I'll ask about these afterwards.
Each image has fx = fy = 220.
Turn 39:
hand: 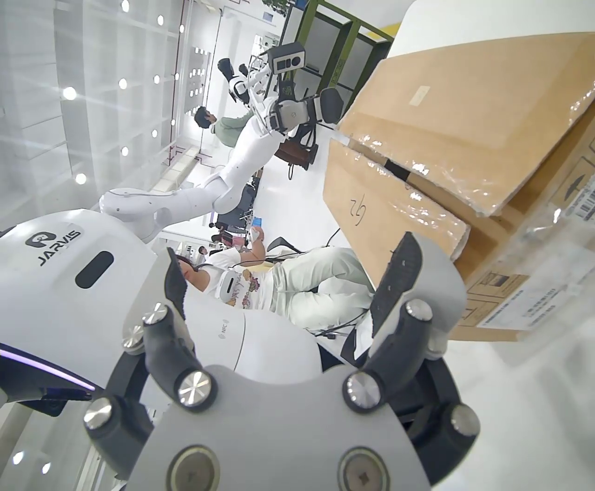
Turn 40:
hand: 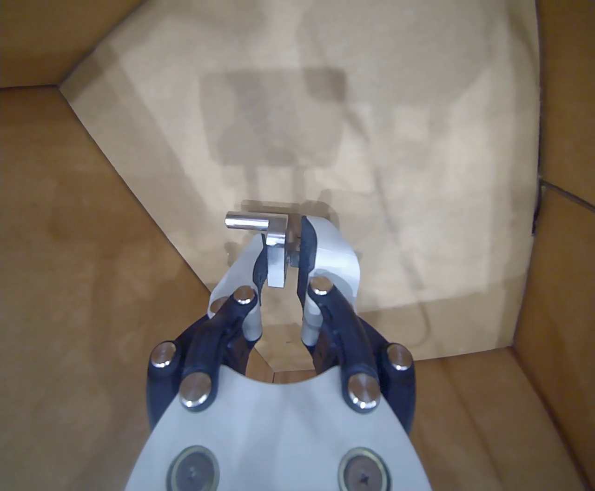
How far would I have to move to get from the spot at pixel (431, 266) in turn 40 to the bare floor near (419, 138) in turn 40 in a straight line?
Roughly 83 millimeters

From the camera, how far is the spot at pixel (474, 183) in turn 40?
Roughly 110 millimeters

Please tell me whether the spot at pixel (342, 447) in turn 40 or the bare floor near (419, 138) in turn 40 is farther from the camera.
The bare floor near (419, 138) in turn 40

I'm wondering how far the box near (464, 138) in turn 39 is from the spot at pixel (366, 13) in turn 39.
Roughly 3159 millimeters

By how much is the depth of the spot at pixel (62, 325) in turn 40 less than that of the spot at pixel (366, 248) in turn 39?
173 millimeters

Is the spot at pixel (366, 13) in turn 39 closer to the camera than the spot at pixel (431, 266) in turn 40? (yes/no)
No

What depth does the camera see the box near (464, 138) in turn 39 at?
Roughly 152 millimeters

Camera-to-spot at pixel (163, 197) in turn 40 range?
Roughly 140 millimeters

